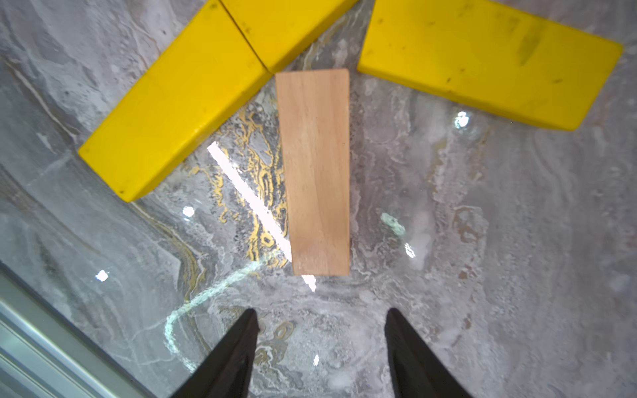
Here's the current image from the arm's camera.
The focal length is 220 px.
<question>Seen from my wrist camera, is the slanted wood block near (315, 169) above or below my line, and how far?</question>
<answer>Offset is 0.053 m up.</answer>
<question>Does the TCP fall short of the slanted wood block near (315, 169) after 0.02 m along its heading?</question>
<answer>Yes</answer>
